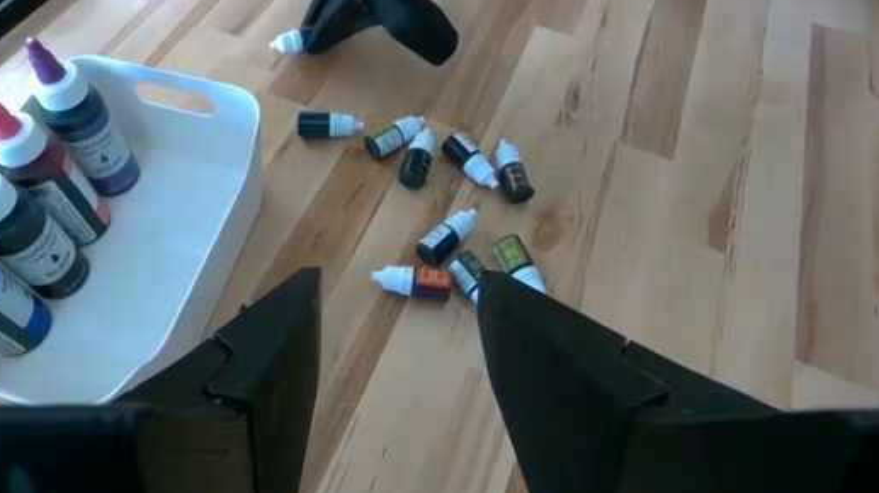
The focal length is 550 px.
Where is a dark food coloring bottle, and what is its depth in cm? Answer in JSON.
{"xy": [5, 220], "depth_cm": 27.4}
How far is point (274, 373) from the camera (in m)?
0.065
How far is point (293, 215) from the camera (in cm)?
37.8
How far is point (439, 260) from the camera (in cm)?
35.0
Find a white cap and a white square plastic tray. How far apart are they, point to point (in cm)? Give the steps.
White cap: at (395, 276), depth ≈ 33.9 cm
White square plastic tray: at (130, 322), depth ≈ 33.1 cm
Gap across the image ≈ 16.3 cm
Depth gap = 33.9 - 33.1 = 0.8 cm
Straight-line distance = sqrt(gap across the image^2 + depth gap^2) = sqrt(16.3^2 + 0.8^2) = 16.3 cm
